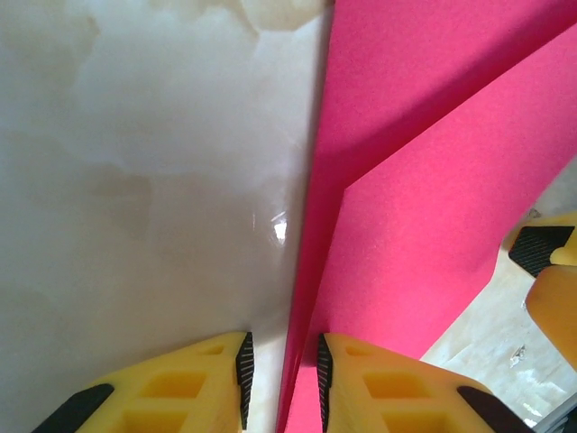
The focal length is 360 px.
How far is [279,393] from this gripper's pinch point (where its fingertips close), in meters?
0.023

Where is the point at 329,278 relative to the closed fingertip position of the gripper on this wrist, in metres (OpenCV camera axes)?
(0.012, -0.018, 0.002)

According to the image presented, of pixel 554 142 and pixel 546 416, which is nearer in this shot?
pixel 554 142

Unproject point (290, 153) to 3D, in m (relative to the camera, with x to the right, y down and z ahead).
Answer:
(0.002, -0.014, 0.078)

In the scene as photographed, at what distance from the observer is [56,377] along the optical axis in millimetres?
72

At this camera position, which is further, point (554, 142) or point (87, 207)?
point (554, 142)

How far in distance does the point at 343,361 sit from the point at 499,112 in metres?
0.087

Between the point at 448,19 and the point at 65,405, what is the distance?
0.110 metres

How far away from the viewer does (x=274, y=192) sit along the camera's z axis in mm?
80

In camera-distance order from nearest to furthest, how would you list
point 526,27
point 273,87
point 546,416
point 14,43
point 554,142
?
point 14,43
point 273,87
point 526,27
point 554,142
point 546,416

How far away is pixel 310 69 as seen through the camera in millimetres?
73

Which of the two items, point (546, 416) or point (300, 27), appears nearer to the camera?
point (300, 27)

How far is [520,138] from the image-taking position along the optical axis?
0.382ft

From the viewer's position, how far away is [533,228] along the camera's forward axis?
13.0cm

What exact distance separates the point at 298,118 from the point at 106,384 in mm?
64

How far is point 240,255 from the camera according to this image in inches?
3.22

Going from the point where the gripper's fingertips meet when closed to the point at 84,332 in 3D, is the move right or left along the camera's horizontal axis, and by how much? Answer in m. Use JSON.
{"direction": "left", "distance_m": 0.041}

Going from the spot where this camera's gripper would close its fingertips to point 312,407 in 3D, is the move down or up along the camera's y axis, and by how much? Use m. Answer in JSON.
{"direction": "down", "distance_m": 0.027}

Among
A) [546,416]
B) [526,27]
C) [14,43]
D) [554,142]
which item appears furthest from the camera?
[546,416]

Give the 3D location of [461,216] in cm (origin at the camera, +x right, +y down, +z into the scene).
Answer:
(5.9, -0.1, 11.6)

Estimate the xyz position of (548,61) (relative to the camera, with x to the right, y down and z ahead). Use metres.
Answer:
(0.082, -0.049, 0.108)

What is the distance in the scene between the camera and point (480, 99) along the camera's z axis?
0.327 feet

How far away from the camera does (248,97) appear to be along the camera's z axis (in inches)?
2.72

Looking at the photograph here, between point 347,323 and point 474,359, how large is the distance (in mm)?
98

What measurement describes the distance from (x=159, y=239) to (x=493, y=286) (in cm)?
13.8

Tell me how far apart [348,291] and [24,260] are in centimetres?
7.6

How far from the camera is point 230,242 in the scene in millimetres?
79
